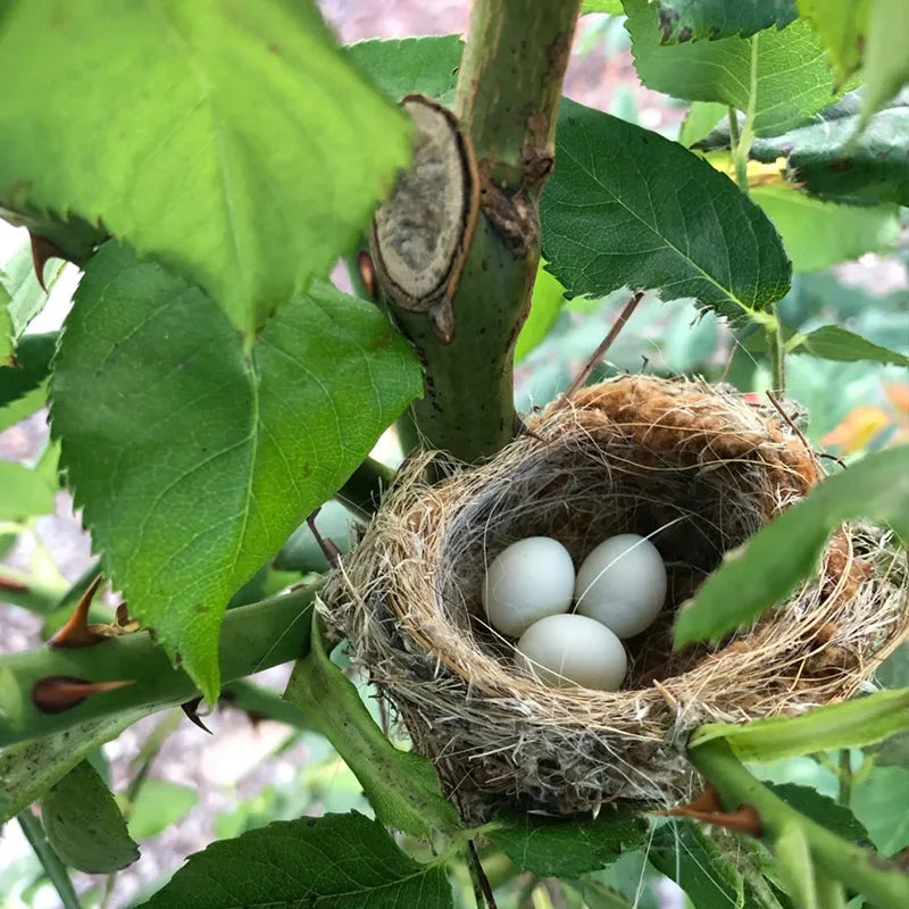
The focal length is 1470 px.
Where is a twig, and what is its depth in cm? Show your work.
Pixel: (600, 350)
Endpoints: (558, 409), (642, 291)
Apparent span = √((642 - 558)² + (409 - 291)²) = 145 px
True span ≈ 2.4 cm
Depth = focal length × true span / apparent span = 1470 × 2.4 / 145 = 24.3 cm
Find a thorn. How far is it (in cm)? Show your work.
Pixel: (717, 815)
Endpoints: (653, 811), (760, 823)
Apparent span = √((760 - 653)² + (823 - 811)²) = 108 px
True span ≈ 1.2 cm
Depth = focal length × true span / apparent span = 1470 × 1.2 / 108 = 16.3 cm
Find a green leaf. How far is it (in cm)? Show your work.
Pixel: (211, 435)
Endpoints: (126, 595), (320, 285)
Apparent span = √((320 - 126)² + (595 - 285)²) = 366 px
True span ≈ 4.4 cm
Depth = focal length × true span / apparent span = 1470 × 4.4 / 366 = 17.7 cm
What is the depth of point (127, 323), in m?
0.179
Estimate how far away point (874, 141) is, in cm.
22.6
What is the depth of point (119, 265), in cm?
18.0
